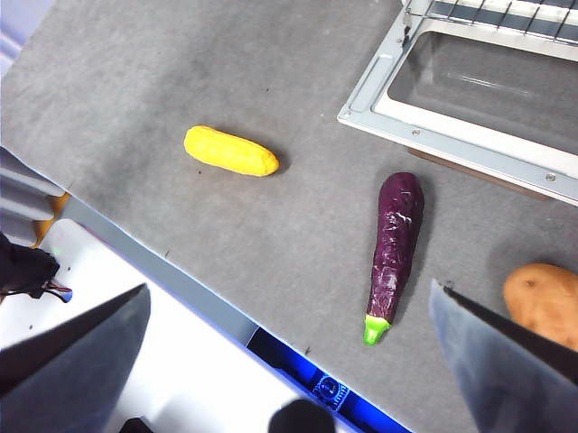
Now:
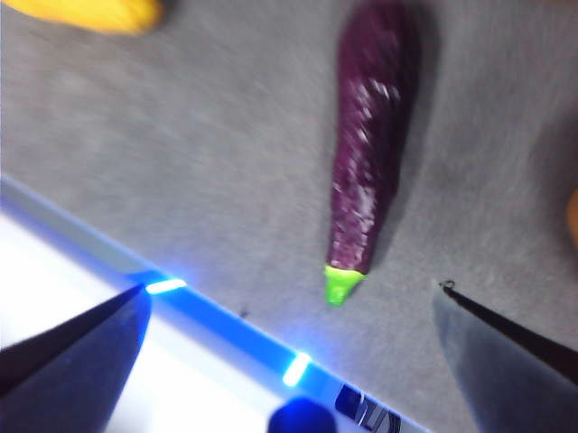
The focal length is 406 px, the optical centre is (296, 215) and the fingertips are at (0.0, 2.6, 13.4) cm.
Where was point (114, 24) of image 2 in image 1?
[253, 171]
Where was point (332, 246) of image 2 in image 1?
[371, 302]
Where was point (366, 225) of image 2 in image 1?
[391, 291]
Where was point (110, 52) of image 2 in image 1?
[244, 185]
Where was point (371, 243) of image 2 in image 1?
[394, 303]
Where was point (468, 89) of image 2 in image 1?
[451, 224]
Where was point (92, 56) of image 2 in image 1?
[232, 186]
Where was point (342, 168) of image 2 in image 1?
[379, 256]
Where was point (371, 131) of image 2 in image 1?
[396, 238]
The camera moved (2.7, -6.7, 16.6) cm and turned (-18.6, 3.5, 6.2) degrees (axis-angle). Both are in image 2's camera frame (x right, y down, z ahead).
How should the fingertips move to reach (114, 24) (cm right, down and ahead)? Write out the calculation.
Match in image 1: (253, 171)
Lens distortion: small
With the camera's turn undone = (253, 171) rotated by (18.6, -3.5, -6.2) degrees = (210, 34)
Shift in x = 210 - 114 = 96 px
Pixels from centre = 210 - 296 = -86 px
Depth = (focal length × move right - pixels from centre × move ahead) / shift = (406 × 2.7 - (-86) × 16.6) / 96 = (1096.2 - (-1427.6)) / 96 = 2523.8 / 96 = 26.3 cm
Right of the camera ≈ -11.7 cm
Down from the camera ≈ -12.3 cm
Offset = (right, down, depth) - fingertips = (-11.7, -12.3, 26.3) - (0.0, 2.6, 13.4) = (-11.7, -14.9, 12.9) cm
Between the fingers? no
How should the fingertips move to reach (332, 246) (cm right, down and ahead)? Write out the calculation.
Match in image 1: (371, 302)
Lens distortion: small
With the camera's turn undone = (371, 302) rotated by (18.6, -3.5, -6.2) degrees = (346, 162)
Shift in y = 162 - 246 = -84 px
Pixels from centre = 162 - 215 = -53 px
Depth = (focal length × move down - pixels from centre × move ahead) / shift = (406 × (-6.7) - (-53) × 16.6) / (-84) = (-2720.2 - (-879.8)) / (-84) = -1840.4 / (-84) = 21.9 cm
Right of the camera = (x - centre x) × depth / focal length = (332 - 296) × 21.9 / 406 = 1.9 cm
Down from the camera = (y - centre y) × depth / focal length = (246 - 215) × 21.9 / 406 = 1.7 cm
Offset = (right, down, depth) - fingertips = (1.9, 1.7, 21.9) - (0.0, 2.6, 13.4) = (1.9, -0.9, 8.5) cm
Between the fingers? no
